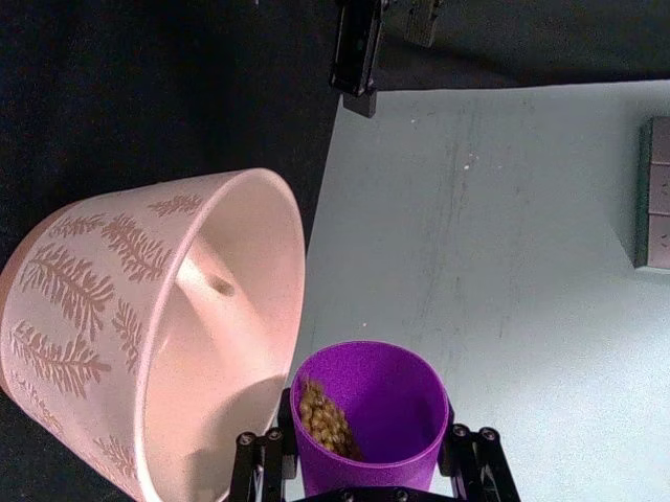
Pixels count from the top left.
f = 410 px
In this photo, of the bowl located at <127, 315> and the point at <371, 303>, the one closer to the camera is the bowl located at <127, 315>.
Between the point at <607, 359> and the cup located at <369, 413>, the more distant from the lens is the point at <607, 359>.
The z-distance from the camera to the point at <402, 410> is 162 millimeters.
Along the camera's viewing axis, the point at <401, 135> is 823 millimeters out.
The direct distance between the cup located at <369, 413> and the bowl located at <127, 315> works out to 102 millimeters.
